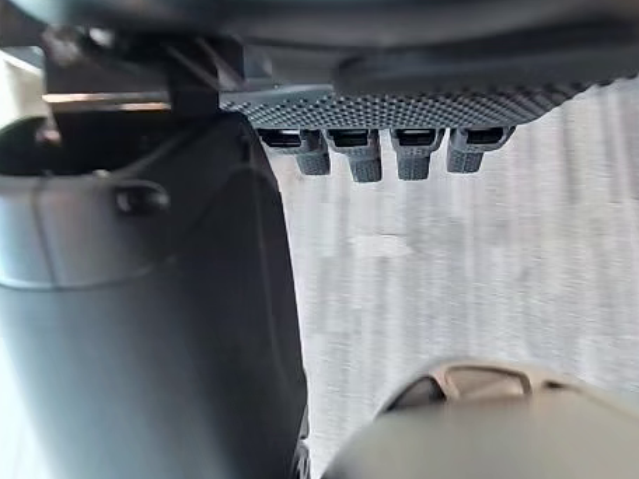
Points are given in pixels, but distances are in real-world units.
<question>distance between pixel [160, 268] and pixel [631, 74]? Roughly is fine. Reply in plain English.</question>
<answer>Roughly 7 cm in a straight line.</answer>
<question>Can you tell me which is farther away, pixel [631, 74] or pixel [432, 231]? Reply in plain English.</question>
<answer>Pixel [432, 231] is further.</answer>
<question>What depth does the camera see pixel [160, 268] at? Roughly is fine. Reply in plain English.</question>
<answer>Its depth is about 4 cm.</answer>
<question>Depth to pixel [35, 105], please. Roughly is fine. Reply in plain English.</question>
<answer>About 67 cm.</answer>
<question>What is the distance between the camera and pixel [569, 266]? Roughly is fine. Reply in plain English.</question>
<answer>55 cm, roughly.</answer>
